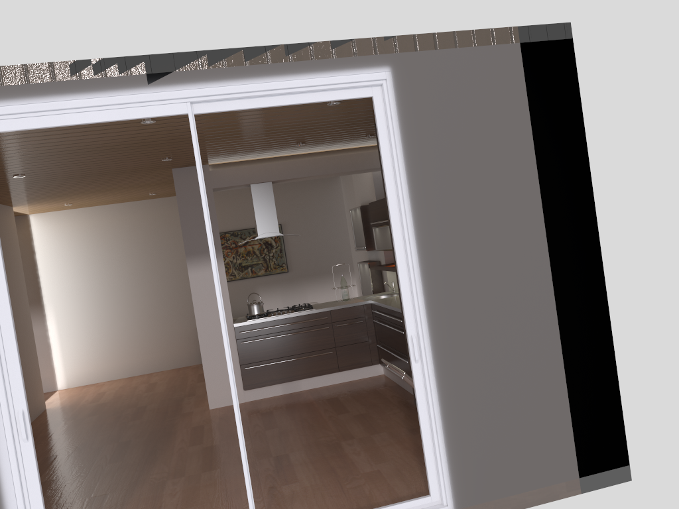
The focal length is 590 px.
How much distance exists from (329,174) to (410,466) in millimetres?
3700

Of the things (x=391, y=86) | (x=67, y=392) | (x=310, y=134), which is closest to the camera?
(x=391, y=86)

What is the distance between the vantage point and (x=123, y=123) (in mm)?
4105

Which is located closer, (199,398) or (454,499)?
(454,499)

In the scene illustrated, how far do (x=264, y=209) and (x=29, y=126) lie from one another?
3802mm

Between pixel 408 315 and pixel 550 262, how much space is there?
0.94 m

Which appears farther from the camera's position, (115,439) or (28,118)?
(115,439)

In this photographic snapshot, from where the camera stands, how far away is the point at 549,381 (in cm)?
360

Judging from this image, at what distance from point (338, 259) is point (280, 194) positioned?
1.44m

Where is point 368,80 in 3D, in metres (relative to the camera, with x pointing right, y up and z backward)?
(0.17, 1.00, -3.37)

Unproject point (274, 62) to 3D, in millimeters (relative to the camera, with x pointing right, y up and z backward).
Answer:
(-357, 1061, -3249)

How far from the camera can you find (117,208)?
9124 mm

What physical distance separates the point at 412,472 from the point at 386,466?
8.9 inches

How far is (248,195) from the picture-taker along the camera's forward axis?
9541 mm

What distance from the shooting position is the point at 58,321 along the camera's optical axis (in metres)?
8.95

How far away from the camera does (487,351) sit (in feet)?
11.5

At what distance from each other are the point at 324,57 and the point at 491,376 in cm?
210

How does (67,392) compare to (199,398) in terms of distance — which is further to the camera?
(67,392)

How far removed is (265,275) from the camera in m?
9.58

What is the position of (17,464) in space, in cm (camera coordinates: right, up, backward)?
(-164, -107, -299)

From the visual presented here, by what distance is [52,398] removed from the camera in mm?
8393

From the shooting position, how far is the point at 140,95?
311 centimetres

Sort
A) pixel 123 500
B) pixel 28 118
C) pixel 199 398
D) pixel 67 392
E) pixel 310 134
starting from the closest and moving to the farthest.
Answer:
pixel 28 118 → pixel 123 500 → pixel 310 134 → pixel 199 398 → pixel 67 392
